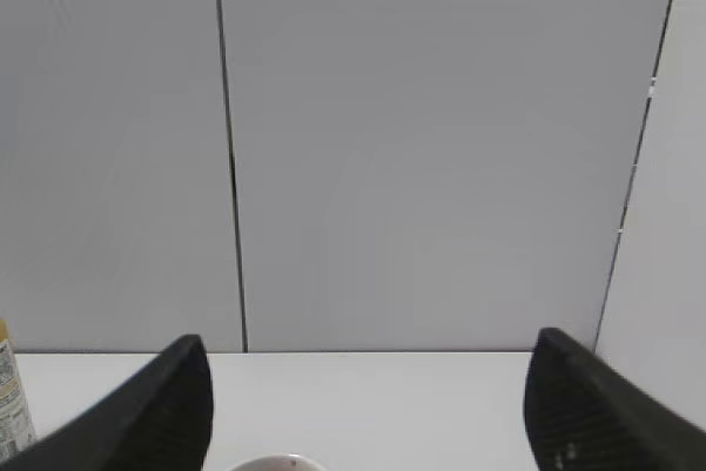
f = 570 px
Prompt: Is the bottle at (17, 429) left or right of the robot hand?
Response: Left.

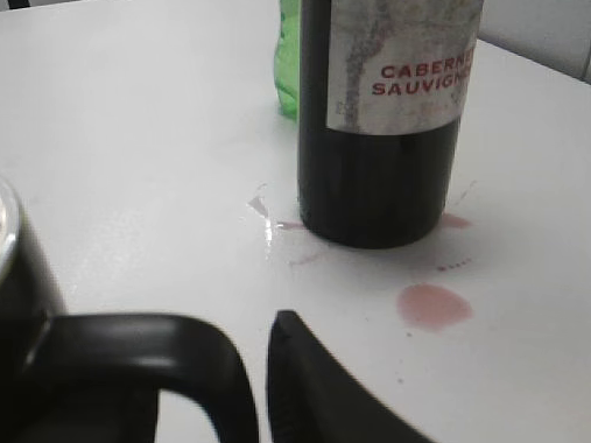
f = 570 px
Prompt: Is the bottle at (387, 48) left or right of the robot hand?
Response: Right.

